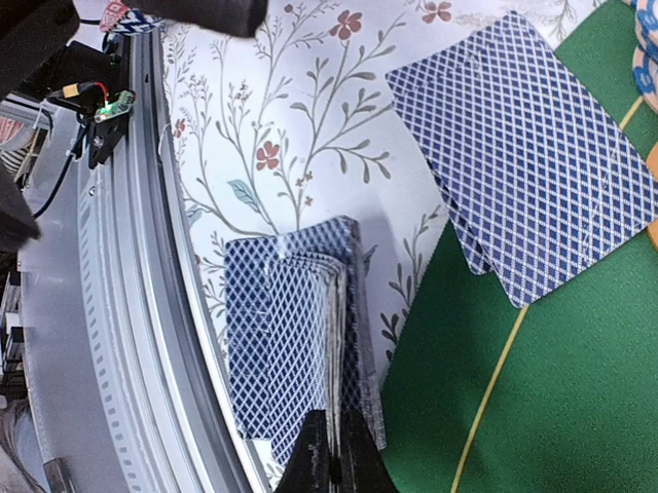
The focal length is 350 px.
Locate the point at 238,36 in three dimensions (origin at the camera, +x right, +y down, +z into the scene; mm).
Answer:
(-22, -49, 71)

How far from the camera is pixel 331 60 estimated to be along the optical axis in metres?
0.15

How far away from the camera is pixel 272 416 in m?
0.12

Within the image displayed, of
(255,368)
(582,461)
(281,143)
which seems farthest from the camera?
(281,143)

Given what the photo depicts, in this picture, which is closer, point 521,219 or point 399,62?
point 521,219

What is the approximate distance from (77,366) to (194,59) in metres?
0.30

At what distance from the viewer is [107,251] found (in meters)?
0.25

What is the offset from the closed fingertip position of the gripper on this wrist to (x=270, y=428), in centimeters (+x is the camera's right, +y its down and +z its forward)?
(-2.5, 2.1, 3.1)

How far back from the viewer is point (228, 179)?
6.91 inches

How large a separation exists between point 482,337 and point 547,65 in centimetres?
9.6

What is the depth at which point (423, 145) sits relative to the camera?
112mm

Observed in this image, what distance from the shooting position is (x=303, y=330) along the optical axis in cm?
11.7

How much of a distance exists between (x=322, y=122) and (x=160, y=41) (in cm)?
23.5

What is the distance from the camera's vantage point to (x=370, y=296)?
0.416ft

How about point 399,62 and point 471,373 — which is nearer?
point 471,373

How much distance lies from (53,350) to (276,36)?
42.1 cm

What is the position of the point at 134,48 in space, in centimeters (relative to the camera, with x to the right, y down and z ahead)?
(-21.1, -21.1, 29.6)

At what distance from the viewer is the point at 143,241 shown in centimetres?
21.6

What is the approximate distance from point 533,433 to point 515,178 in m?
0.08

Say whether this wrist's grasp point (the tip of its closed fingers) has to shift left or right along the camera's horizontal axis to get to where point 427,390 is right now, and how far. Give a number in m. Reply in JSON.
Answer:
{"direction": "right", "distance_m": 0.032}

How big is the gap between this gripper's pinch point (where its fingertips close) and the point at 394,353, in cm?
3.5

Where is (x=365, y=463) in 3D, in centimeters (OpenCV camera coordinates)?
(0.7, 4.7, 6.4)

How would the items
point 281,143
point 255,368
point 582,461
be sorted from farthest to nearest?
point 281,143
point 255,368
point 582,461

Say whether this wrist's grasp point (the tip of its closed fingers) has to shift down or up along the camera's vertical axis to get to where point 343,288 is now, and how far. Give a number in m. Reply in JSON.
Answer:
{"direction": "up", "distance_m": 0.038}

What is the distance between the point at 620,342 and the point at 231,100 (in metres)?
0.21

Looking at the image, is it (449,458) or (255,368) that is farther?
(255,368)

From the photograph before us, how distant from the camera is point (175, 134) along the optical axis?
0.699ft
